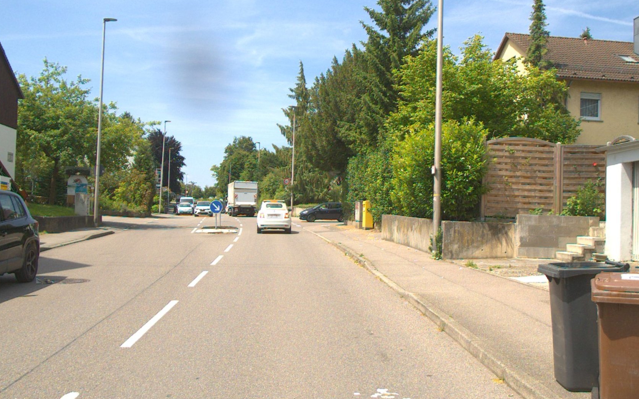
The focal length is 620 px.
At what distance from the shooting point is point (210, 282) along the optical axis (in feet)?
37.4

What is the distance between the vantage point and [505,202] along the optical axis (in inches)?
612

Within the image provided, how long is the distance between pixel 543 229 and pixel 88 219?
72.9 feet

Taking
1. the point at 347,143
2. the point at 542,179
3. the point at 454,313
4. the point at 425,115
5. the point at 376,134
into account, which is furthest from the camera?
the point at 347,143

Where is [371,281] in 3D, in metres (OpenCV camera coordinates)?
(0.99, 1.48, 11.67)

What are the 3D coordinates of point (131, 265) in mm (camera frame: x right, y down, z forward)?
(-4367, 1465, 14252)

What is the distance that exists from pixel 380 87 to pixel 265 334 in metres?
23.2

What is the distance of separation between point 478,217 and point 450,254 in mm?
1501

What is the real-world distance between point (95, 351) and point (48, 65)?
33973 mm

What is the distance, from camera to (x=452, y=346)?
6.44 m

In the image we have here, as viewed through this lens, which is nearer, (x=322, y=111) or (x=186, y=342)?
(x=186, y=342)

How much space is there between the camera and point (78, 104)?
32877 mm

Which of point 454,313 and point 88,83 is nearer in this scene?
point 454,313

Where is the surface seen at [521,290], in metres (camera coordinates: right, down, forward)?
(3.17, 1.36, 9.70)

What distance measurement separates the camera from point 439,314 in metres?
7.76

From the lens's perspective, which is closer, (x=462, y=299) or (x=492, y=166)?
(x=462, y=299)

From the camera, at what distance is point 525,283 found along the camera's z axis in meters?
10.6

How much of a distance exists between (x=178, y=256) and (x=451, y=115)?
30.7ft

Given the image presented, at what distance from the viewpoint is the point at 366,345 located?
6377 mm

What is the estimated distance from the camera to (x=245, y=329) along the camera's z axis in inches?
281

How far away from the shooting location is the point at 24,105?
33573mm

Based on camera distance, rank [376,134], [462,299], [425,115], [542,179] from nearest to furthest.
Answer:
[462,299] → [542,179] → [425,115] → [376,134]

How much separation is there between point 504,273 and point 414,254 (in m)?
4.28
